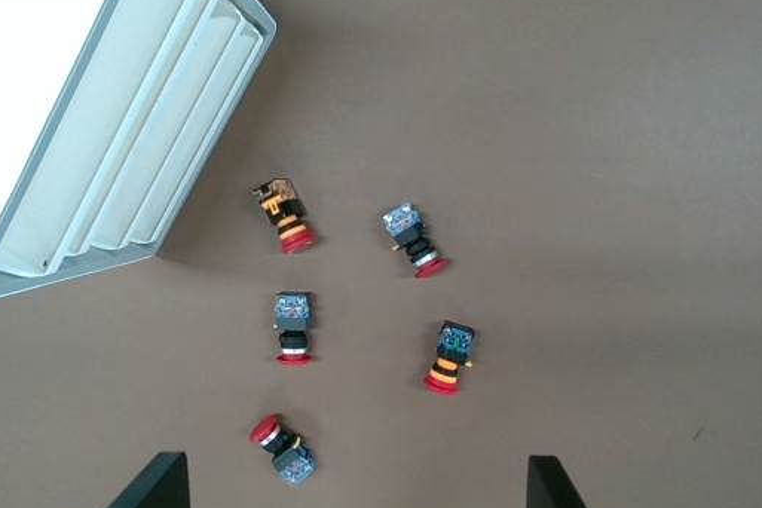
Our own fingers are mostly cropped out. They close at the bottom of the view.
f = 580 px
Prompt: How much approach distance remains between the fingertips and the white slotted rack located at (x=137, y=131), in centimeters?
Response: 31.1 cm along the approach axis.

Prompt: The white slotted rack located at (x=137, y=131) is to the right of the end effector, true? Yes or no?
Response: No.

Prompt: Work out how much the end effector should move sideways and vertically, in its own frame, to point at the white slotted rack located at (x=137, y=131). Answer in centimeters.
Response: The gripper should go 19.7 cm left and 14.8 cm up.

